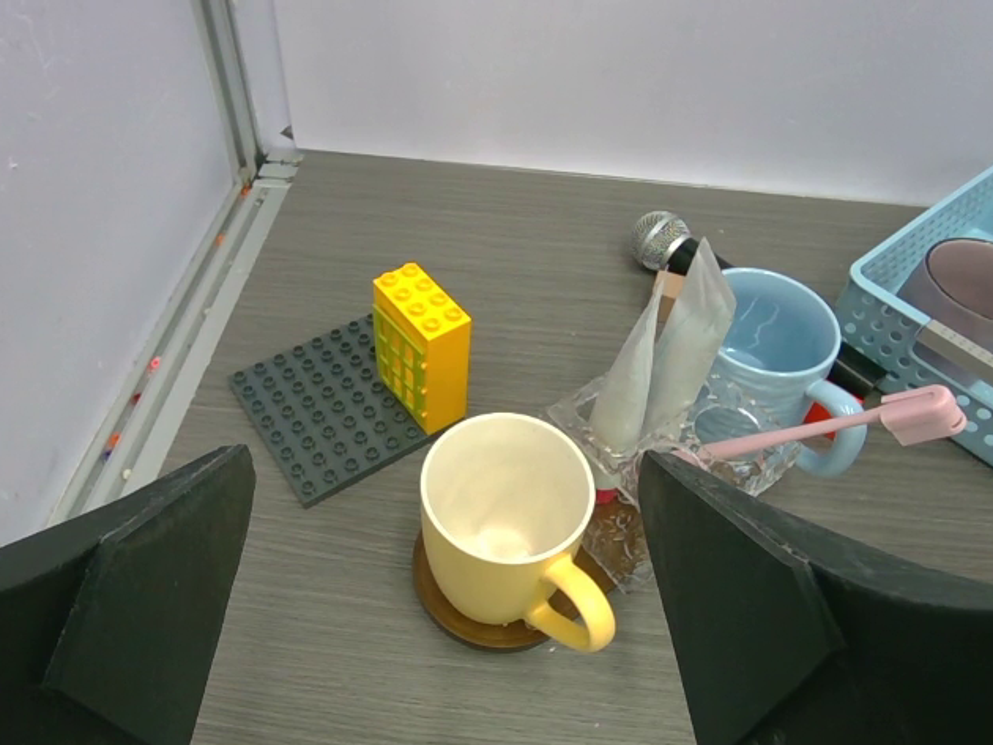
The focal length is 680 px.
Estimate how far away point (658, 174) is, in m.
0.713
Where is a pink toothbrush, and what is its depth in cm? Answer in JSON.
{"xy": [828, 427], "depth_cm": 32.5}
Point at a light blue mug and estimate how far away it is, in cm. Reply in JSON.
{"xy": [773, 339], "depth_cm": 46.0}
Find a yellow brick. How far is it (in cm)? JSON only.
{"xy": [423, 344], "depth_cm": 41.0}
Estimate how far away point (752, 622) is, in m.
0.093
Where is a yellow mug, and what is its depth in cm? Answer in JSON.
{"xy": [505, 528], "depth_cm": 39.6}
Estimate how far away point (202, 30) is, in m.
0.629
